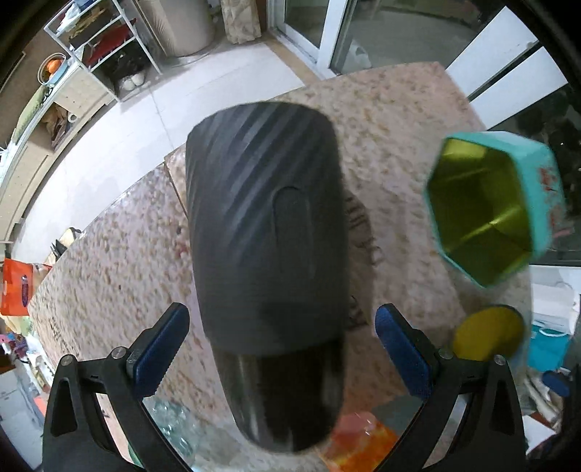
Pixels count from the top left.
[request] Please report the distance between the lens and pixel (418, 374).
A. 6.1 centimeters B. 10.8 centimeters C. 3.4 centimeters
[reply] A.
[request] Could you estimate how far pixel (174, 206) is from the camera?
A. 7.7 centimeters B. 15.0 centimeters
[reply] B.
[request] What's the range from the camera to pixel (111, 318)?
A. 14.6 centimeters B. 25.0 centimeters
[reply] A.
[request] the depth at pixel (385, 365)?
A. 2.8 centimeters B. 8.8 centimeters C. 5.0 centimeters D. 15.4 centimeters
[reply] D.
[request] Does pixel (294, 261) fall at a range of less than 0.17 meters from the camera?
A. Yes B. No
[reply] A.
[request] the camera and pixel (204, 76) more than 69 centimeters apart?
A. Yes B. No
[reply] A.
